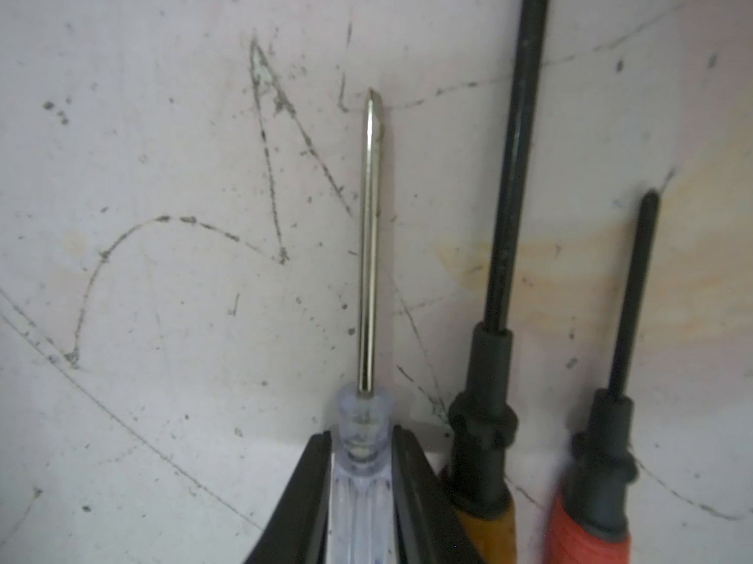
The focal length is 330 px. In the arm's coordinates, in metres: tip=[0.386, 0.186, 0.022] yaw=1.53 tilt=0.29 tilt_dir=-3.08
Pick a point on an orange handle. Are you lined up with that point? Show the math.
Orange handle: at (580, 544)
Spot straight below the gripper: (359, 452)
Offset right in the image ≈ 0.059 m
Offset up in the image ≈ -0.016 m
Image right, in the arm's axes = (cos(yaw), sin(yaw)) = (cos(1.53), sin(1.53)) = (0.041, 0.999)
Image up, in the arm's axes = (-sin(yaw), cos(yaw)) = (-0.999, 0.041)
Move = offset right × image right + offset up × image up = 0.059 × (0.041, 0.999) + (-0.016) × (-0.999, 0.041) = (0.018, 0.058) m
Goal = tip + move = (0.386, 0.186) + (0.018, 0.058) = (0.404, 0.244) m
Distance to move = √(0.018² + 0.058²) = 0.061 m
Lined up (within 0.02 m)? 0.061 ≥ 0.02, so no
